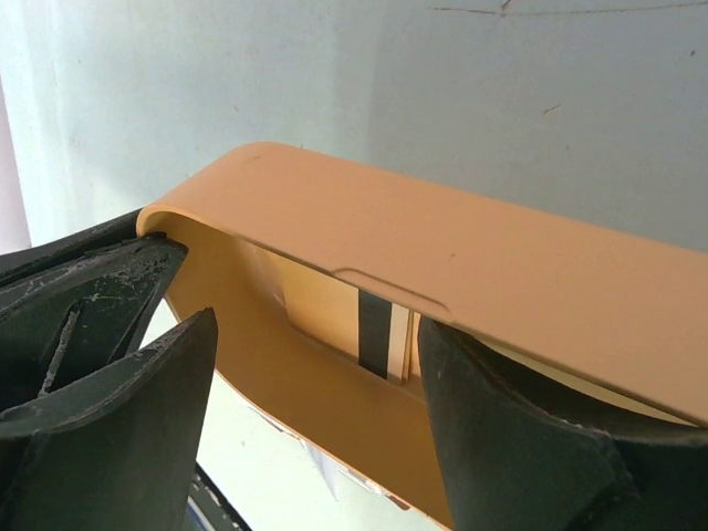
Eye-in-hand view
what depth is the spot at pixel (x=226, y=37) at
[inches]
The depth is 10.3 inches.
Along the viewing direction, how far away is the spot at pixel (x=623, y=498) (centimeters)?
Roughly 5.6 centimeters.
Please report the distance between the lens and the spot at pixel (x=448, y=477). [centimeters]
Estimated at 11.8 centimeters.
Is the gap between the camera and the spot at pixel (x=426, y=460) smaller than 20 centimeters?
Yes
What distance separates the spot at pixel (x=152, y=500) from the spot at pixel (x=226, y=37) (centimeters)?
Around 24.7 centimeters.
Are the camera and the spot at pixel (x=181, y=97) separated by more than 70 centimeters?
No
